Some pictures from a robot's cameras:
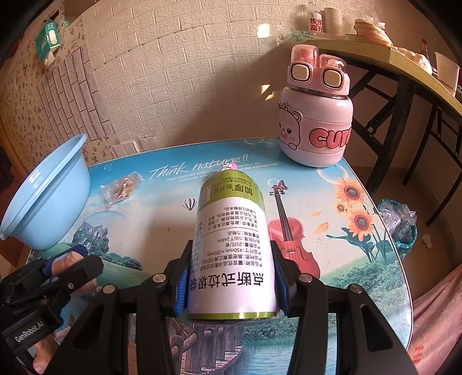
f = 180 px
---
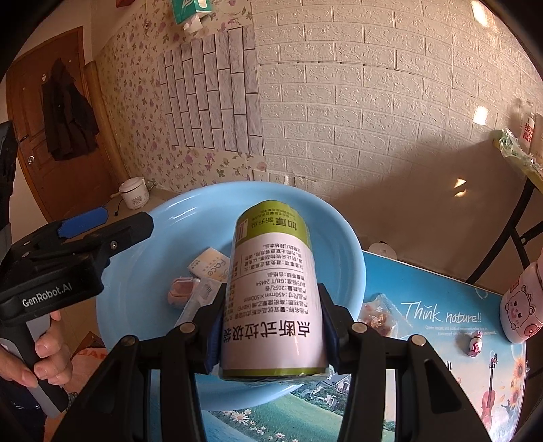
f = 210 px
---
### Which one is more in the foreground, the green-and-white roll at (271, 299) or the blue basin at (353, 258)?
green-and-white roll

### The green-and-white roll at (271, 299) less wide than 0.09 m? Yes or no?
Yes.

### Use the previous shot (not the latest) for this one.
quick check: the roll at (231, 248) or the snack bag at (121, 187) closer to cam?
roll

